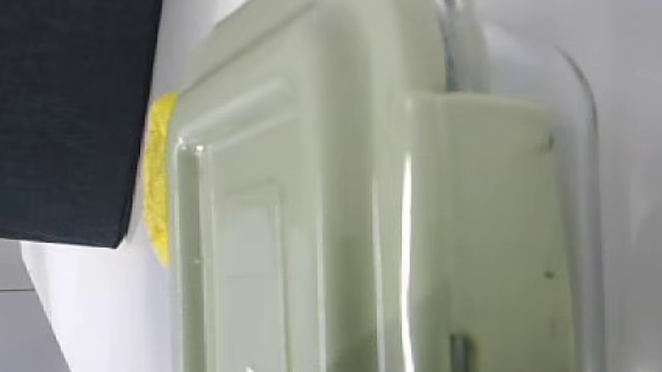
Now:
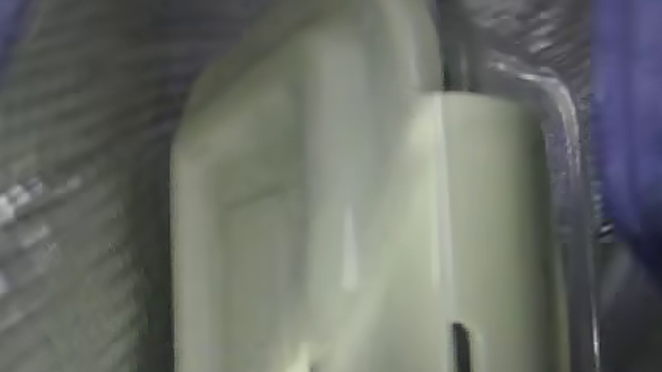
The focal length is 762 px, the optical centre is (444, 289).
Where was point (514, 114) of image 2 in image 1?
moved
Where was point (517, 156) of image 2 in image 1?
moved
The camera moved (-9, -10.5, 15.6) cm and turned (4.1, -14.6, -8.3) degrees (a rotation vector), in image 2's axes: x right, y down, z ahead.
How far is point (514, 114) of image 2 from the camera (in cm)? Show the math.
Match in image 1: it moved, so can't triangulate
Depth ≈ 10.2 cm
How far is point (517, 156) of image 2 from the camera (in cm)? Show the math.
Match in image 1: it moved, so can't triangulate
Depth ≈ 10.2 cm
